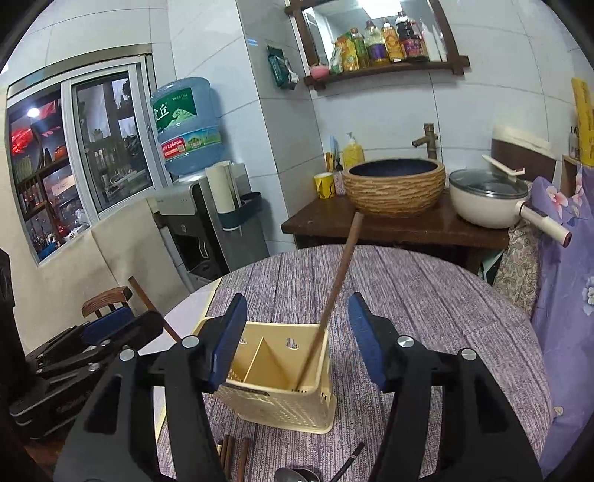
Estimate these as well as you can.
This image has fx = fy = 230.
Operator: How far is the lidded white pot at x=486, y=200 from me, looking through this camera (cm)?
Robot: Roughly 43.9 centimeters.
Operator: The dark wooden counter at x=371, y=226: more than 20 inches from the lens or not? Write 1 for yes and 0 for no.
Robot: 1
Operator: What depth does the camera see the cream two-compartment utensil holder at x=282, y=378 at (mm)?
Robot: Approximately 240 millimeters.
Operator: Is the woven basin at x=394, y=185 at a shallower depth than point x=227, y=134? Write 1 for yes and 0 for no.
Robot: 1
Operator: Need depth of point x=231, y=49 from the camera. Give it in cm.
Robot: I'd say 63.8 centimeters.
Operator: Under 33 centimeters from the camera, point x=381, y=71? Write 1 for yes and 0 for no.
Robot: 0
